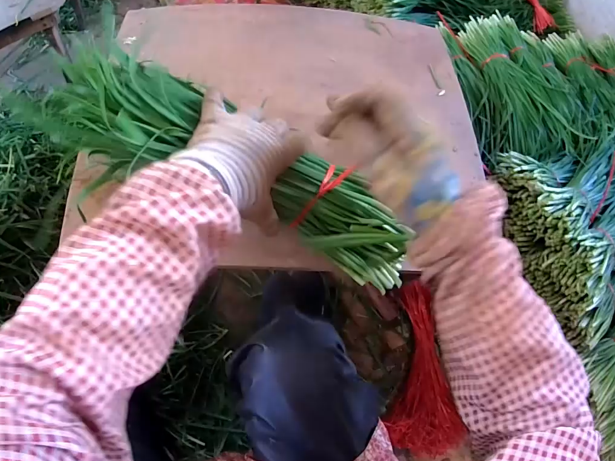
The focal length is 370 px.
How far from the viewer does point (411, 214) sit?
25.5 cm

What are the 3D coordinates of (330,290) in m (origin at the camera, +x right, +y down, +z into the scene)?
(0.052, 0.136, 0.837)

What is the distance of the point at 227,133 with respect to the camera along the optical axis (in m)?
0.301

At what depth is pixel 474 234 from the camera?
0.251m

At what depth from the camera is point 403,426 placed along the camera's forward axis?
2.300ft

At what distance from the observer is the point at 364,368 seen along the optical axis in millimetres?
807

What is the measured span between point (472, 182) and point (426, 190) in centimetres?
31.3

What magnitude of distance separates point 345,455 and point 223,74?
1.741ft

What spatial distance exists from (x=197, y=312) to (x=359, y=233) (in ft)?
1.765

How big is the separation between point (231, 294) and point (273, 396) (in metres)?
0.494

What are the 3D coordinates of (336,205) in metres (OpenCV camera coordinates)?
(0.028, -0.024, 0.357)

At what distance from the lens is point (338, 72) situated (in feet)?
1.778

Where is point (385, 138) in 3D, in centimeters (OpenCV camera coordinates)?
(5.6, -6.6, 25.6)

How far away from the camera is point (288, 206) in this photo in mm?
374

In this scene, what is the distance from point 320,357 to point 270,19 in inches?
21.45

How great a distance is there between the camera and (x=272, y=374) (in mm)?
361

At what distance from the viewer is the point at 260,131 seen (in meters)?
0.321

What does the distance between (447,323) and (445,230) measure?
0.256 feet
